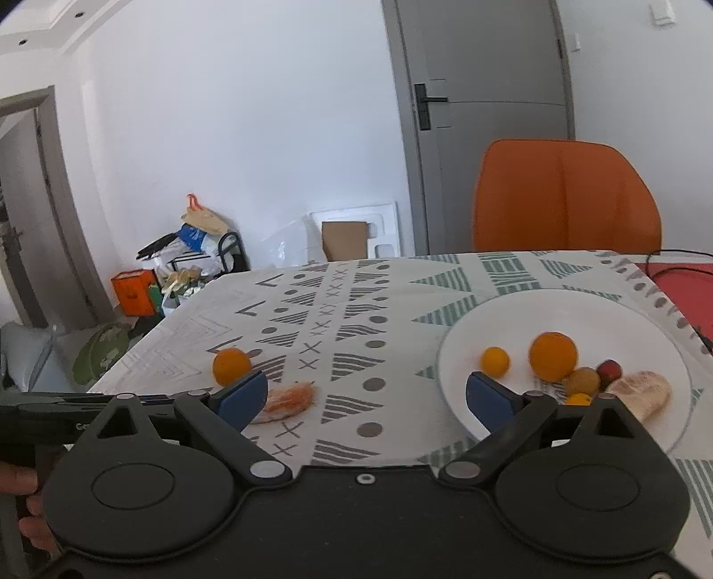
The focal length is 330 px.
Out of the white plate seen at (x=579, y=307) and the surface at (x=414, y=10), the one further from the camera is the surface at (x=414, y=10).
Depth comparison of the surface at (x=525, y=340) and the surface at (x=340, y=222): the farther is the surface at (x=340, y=222).
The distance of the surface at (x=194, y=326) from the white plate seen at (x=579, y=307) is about 1.5 ft.
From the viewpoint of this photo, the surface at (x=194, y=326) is 1.3 ft away.
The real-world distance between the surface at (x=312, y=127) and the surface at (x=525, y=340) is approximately 5.2 ft.
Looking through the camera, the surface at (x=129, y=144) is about 5.4 ft away.
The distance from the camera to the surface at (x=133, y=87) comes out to 4.8 ft.
